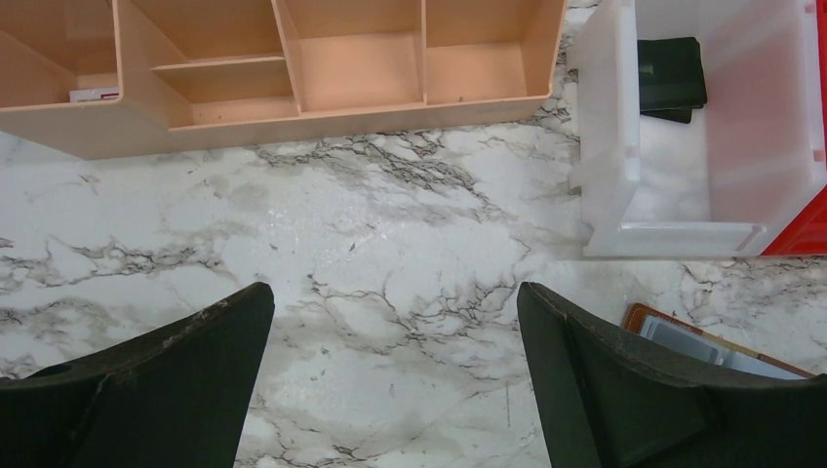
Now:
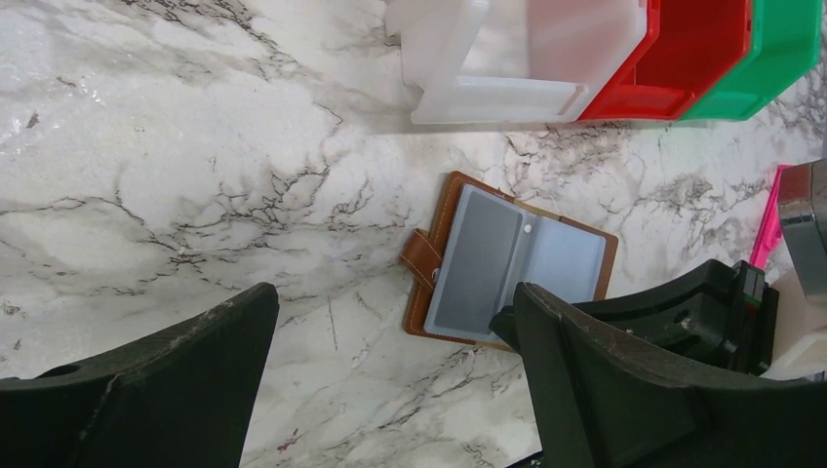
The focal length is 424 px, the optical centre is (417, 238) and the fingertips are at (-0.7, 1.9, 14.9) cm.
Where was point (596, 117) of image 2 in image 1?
[786, 252]
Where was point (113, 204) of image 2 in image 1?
[381, 296]
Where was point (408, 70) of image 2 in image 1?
[585, 213]
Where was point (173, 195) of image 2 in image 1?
[413, 294]
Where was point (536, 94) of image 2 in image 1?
[707, 233]
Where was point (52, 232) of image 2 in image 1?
[349, 309]
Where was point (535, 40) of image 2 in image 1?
[715, 182]
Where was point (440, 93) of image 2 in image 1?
[607, 233]
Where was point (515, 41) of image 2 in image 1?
[694, 183]
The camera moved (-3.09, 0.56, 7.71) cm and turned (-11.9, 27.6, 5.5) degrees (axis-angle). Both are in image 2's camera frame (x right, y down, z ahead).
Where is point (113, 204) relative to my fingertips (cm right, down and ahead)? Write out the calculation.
In image 1: (381, 296)
Lens distortion: small, but there's too little parallax to triangulate reliably
Depth ≈ 17.9 cm
Right of the camera ≈ -13.0 cm
Down from the camera ≈ -1.5 cm
From the fingertips = (right, down, depth) - fingertips = (-13.0, -1.5, 17.9) - (-0.7, 1.9, 14.9) = (-12.3, -3.4, 3.0) cm
Between the fingers? no
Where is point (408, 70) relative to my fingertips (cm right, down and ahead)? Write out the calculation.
In image 1: (585, 213)
Lens distortion: small
With the camera's turn undone = (585, 213) rotated by (11.9, -27.6, -5.5) degrees = (367, 119)
Shift in y = 119 - 70 = 49 px
Pixels from centre = 119 - 238 = -119 px
Depth = (focal length * move down - pixels from centre * move ahead) / shift = (424 * 0.56 - (-119) * 7.71) / 49 = (237.44 - (-917.49)) / 49 = 1154.93 / 49 = 23.6 cm
Right of the camera = (x - centre x) * depth / focal length = (408 - 417) * 23.6 / 424 = -0.5 cm
Down from the camera = (y - centre y) * depth / focal length = (70 - 238) * 23.6 / 424 = -9.4 cm
From the fingertips = (right, down, depth) - fingertips = (-0.5, -9.4, 23.6) - (-0.7, 1.9, 14.9) = (0.2, -11.3, 8.7) cm
Between the fingers? no
